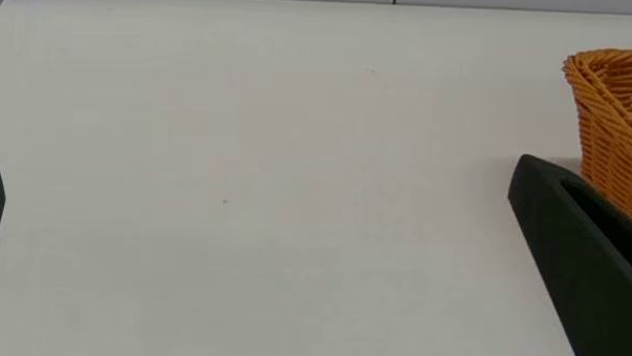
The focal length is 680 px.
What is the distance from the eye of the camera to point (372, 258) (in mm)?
435

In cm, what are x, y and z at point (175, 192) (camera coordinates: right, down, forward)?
(-9.7, 1.0, 45.7)

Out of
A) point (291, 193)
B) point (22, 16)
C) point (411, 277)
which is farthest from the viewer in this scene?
point (22, 16)

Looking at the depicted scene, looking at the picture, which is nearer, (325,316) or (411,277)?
(325,316)

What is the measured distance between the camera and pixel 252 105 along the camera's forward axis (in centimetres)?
55.7

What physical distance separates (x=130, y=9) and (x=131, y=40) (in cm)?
6.5

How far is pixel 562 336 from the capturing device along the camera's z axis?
0.406 meters

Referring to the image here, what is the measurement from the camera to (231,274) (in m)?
0.403

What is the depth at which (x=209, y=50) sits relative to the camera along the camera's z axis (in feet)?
2.038

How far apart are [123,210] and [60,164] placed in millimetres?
69

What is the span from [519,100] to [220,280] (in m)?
0.347

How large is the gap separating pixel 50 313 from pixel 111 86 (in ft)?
0.817

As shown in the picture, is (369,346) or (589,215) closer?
(589,215)

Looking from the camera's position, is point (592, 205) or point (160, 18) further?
point (160, 18)

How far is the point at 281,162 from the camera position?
1.644 feet

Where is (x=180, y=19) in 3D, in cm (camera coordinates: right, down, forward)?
(-13.6, -15.7, 66.6)

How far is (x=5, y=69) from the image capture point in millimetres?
554

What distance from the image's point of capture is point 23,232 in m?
0.404

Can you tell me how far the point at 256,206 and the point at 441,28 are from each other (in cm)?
35.5

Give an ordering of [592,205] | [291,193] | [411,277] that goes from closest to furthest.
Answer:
[592,205] < [411,277] < [291,193]

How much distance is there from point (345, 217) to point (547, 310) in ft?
0.441

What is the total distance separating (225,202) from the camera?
457mm

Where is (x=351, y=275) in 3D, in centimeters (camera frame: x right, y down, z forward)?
(2.0, 6.0, 41.9)
